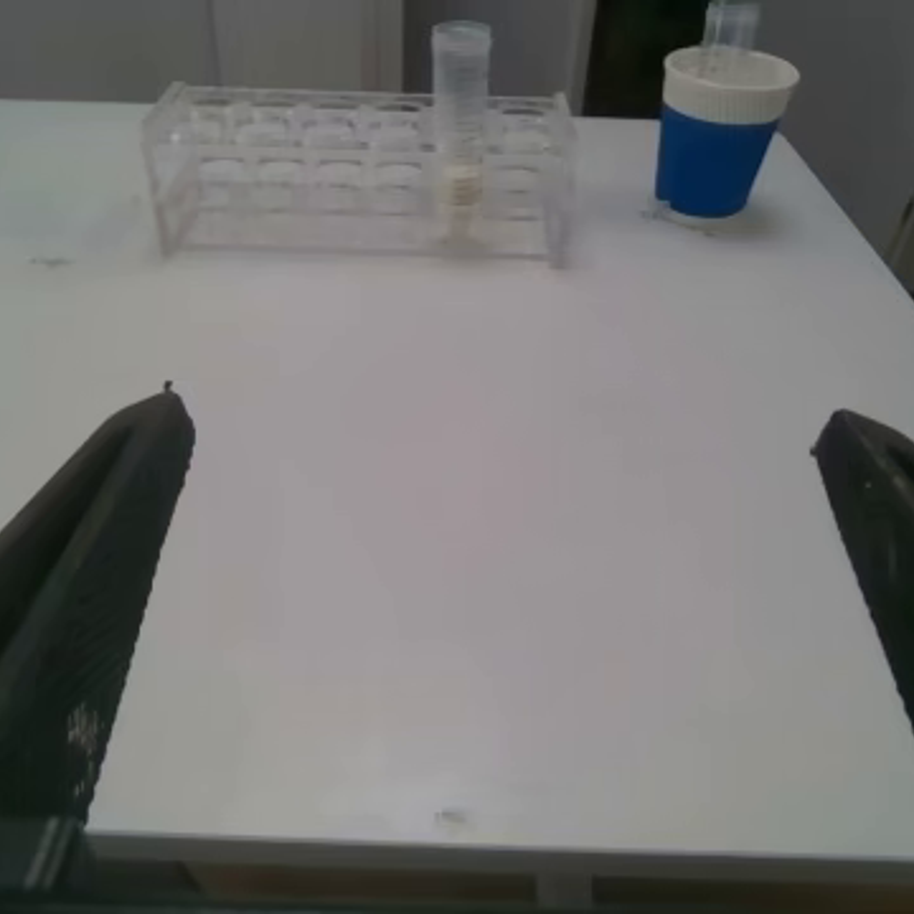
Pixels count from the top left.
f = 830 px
If you cut out the paper cup and the test tube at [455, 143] and pasted them in a row reversing their left-to-right order, which would be leftmost, the test tube or the paper cup?
Answer: the paper cup
To reach the paper cup starting at the test tube, which would be the wrong way to move in the image, right or left?
Answer: left
